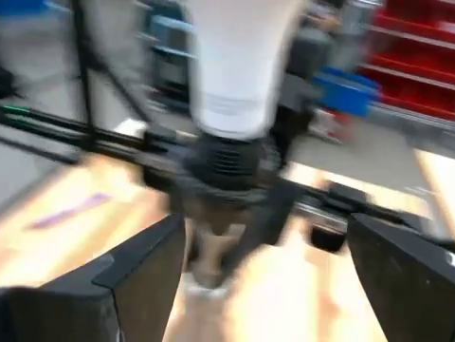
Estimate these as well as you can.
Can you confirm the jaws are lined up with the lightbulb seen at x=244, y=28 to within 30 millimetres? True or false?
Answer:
False.
